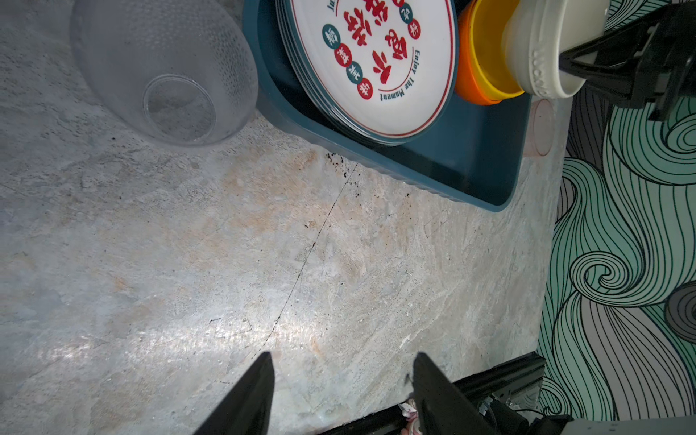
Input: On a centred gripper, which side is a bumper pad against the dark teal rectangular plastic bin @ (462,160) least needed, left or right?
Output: Left
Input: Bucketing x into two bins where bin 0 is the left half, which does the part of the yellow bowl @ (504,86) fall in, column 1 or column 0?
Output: Column 1
